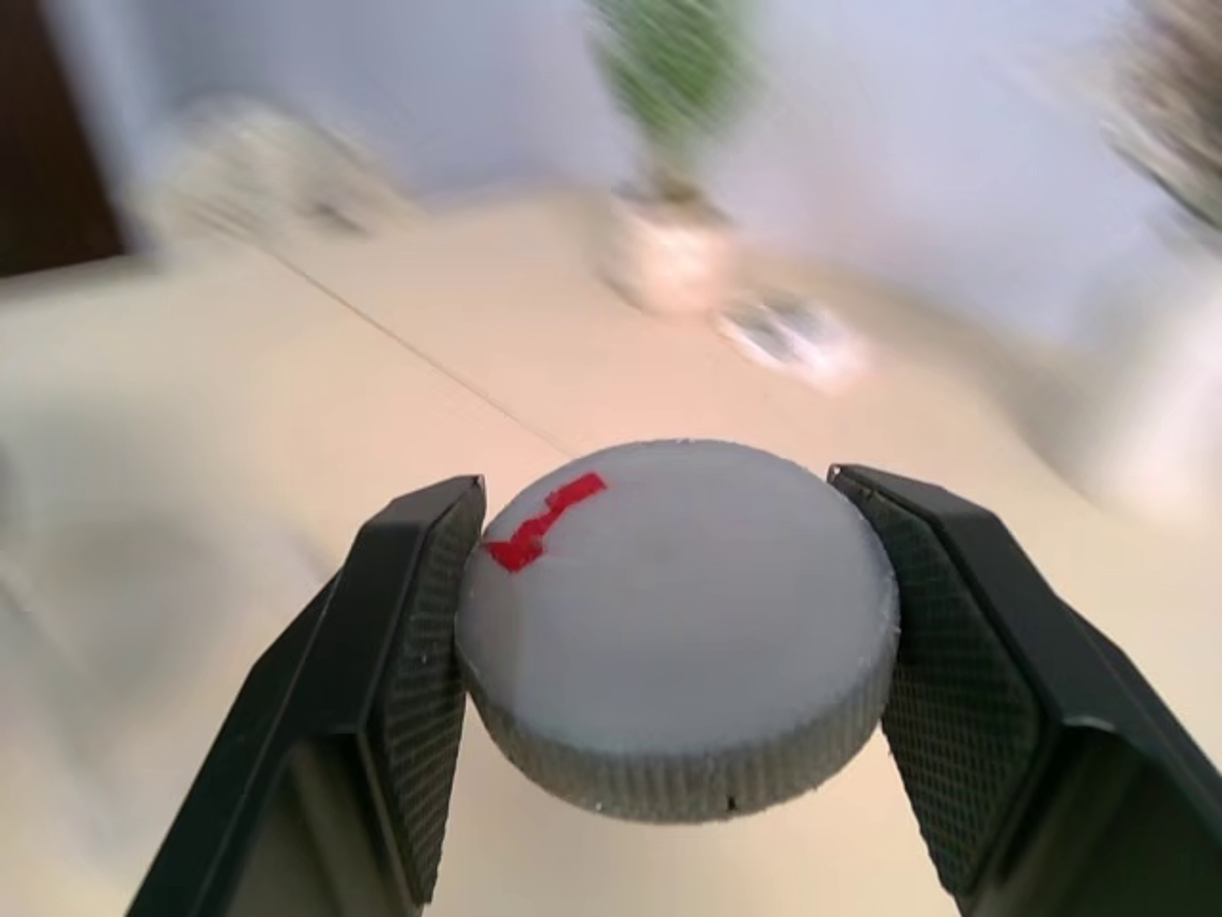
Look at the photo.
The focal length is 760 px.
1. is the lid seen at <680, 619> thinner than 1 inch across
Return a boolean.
false
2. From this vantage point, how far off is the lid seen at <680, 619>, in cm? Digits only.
7.6
